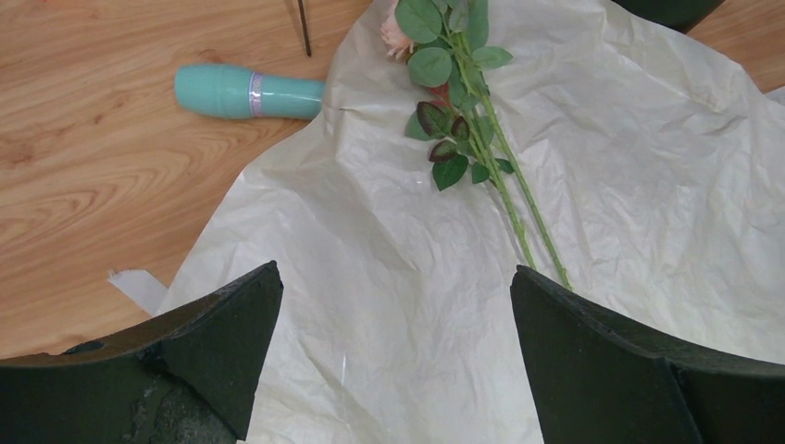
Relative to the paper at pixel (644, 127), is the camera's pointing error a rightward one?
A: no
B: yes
A
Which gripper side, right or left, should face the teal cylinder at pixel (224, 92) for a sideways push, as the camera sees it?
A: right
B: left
B
